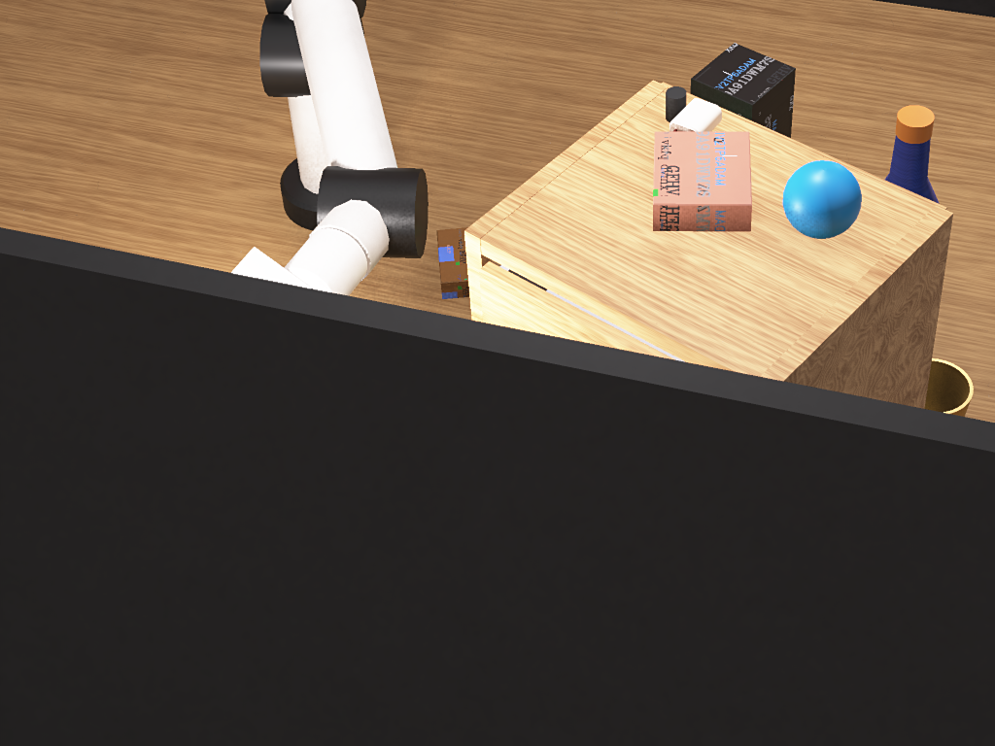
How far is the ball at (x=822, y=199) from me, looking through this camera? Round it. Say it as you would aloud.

One hundred thirty-seven centimetres

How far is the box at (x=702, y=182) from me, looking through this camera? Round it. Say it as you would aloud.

One hundred forty-three centimetres

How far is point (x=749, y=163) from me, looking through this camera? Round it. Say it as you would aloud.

One hundred forty-four centimetres

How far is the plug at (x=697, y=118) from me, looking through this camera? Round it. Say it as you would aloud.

One hundred forty-nine centimetres

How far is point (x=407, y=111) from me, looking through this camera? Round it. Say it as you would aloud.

Two hundred thirteen centimetres

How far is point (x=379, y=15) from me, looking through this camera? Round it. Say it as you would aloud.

Two hundred twenty-six centimetres

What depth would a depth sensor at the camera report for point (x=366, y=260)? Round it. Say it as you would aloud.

One hundred seventy centimetres

